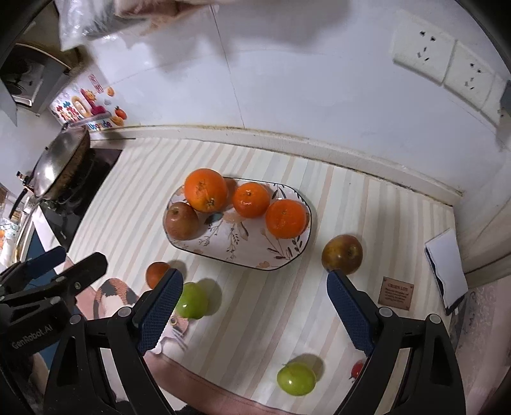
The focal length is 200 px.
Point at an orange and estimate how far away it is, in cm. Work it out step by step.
Location: (286, 216)
Edge pixels: (265, 218), (306, 218)
Apparent size = 306 − 265 = 41 px
True size ≈ 6.3 cm
Depth = focal length × true size ÷ apparent size = 200 × 6.3 ÷ 41 = 30.7 cm
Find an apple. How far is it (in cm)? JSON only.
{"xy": [341, 254], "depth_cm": 25.5}
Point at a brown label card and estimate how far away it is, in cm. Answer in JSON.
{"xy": [396, 293], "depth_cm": 25.7}
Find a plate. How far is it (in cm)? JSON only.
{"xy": [231, 238], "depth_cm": 34.0}
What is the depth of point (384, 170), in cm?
33.5
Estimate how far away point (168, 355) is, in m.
0.26
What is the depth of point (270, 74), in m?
0.26
